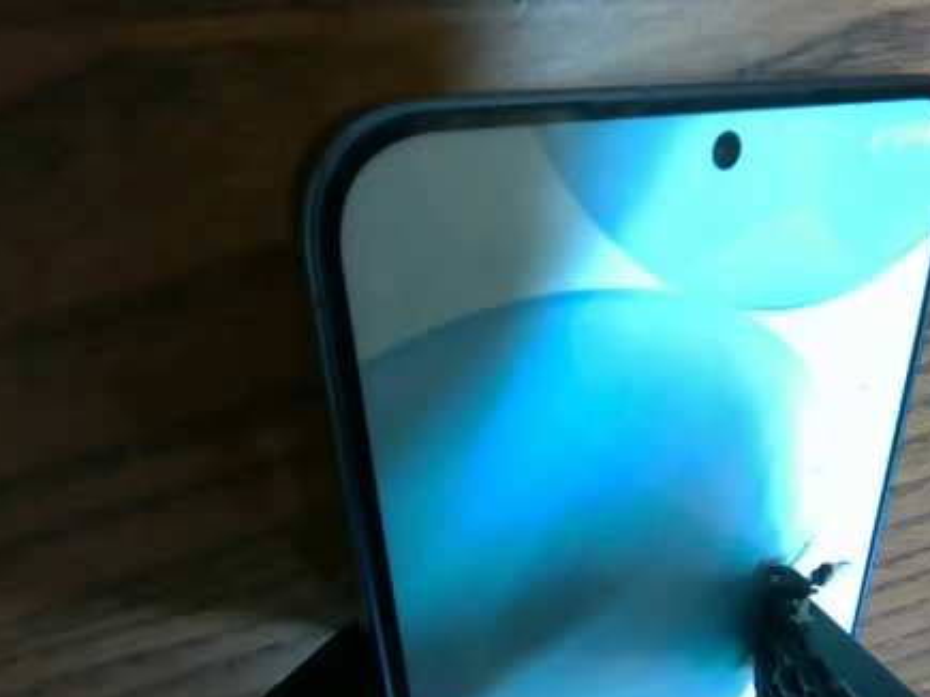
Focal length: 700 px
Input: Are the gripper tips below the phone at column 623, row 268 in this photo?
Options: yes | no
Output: yes
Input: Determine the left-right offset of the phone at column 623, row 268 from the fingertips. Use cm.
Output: 0.7 centimetres to the right
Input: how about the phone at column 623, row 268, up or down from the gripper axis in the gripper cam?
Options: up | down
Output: up
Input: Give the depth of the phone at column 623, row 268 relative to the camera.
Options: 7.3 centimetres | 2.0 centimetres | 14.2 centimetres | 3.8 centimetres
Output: 7.3 centimetres
